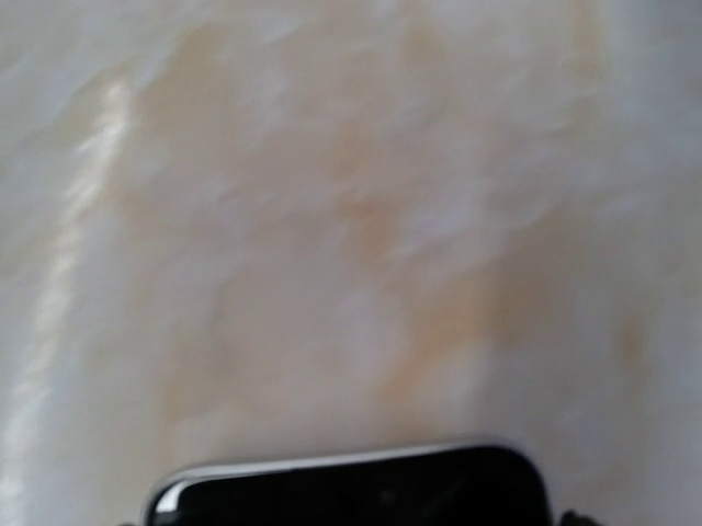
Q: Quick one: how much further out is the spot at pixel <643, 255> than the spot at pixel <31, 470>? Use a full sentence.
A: From the viewpoint, the spot at pixel <643, 255> is farther than the spot at pixel <31, 470> by approximately 3.5 cm.
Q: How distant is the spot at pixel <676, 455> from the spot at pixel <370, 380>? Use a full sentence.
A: Taking depth into account, the spot at pixel <370, 380> and the spot at pixel <676, 455> are 8.2 cm apart.
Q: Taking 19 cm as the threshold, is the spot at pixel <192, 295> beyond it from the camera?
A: No
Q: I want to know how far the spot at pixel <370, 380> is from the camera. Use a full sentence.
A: The spot at pixel <370, 380> appears at a camera distance of 11.9 cm.
